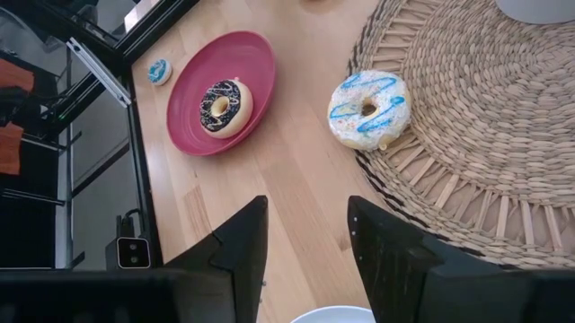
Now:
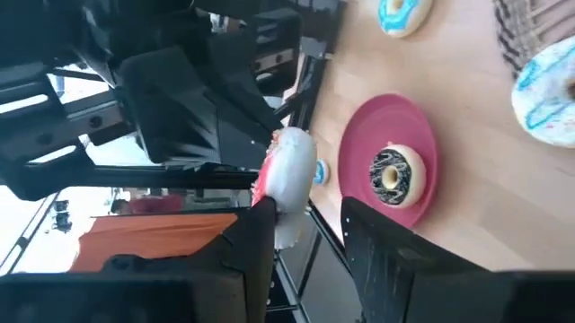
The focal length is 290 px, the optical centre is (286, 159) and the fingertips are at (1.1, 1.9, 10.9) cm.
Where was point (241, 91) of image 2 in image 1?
out of view
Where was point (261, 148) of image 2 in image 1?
out of view
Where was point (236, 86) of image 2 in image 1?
out of view
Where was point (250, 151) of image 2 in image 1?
out of view
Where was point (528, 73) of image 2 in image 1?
[352, 79]
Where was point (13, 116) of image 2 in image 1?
out of view
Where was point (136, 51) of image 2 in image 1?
out of view
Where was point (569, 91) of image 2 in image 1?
[362, 106]
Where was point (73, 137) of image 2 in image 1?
out of view
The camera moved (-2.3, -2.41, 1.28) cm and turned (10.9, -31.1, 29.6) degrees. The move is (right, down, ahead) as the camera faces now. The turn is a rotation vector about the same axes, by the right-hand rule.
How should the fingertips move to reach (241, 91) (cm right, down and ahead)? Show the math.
Same point in image 1: out of view, so can't triangulate
Depth ~ 14.4 cm
Right of the camera = (x - centre x) * depth / focal length = (241 - 286) * 14.4 / 290 = -2.2 cm
Down from the camera = (y - centre y) * depth / focal length = (91 - 159) * 14.4 / 290 = -3.4 cm
From the fingertips = (right, down, depth) - fingertips = (-2.2, -3.4, 14.4) - (1.1, 1.9, 10.9) = (-3.3, -5.3, 3.5) cm
Would closing now pinch that exact spot? no
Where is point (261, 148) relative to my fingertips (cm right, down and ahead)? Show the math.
Same point in image 1: out of view, so can't triangulate
Depth ~ 13.0 cm
Right of the camera = (x - centre x) * depth / focal length = (261 - 286) * 13.0 / 290 = -1.1 cm
Down from the camera = (y - centre y) * depth / focal length = (148 - 159) * 13.0 / 290 = -0.5 cm
From the fingertips = (right, down, depth) - fingertips = (-1.1, -0.5, 13.0) - (1.1, 1.9, 10.9) = (-2.2, -2.4, 2.1) cm
Would closing now pinch that exact spot? no
